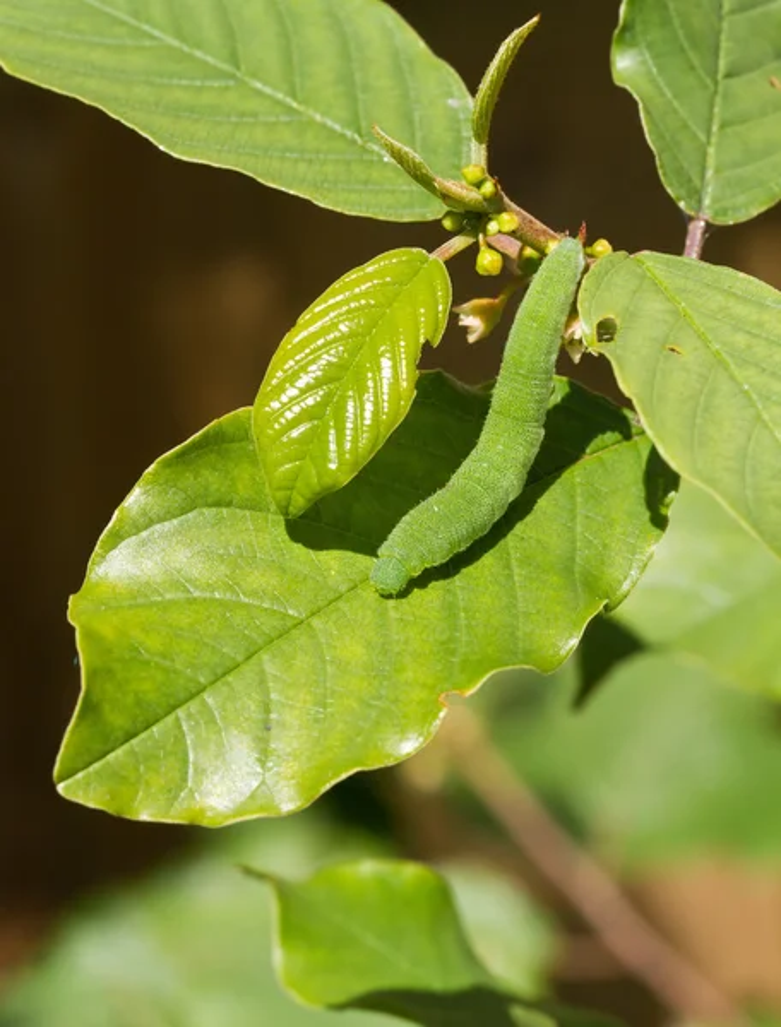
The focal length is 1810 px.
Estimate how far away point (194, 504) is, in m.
0.14
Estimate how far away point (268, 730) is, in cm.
13.4
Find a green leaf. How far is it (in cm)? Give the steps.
Location: (309, 625)
Edge pixels: (72, 723), (663, 466)
Size in the image = √((663 − 72)² + (723 − 466)²) = 644 px
True size ≈ 4.9 cm
Depth = focal length × true size ÷ size in the image = 1810 × 4.9 ÷ 644 = 13.8 cm
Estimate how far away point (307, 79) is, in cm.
15.4
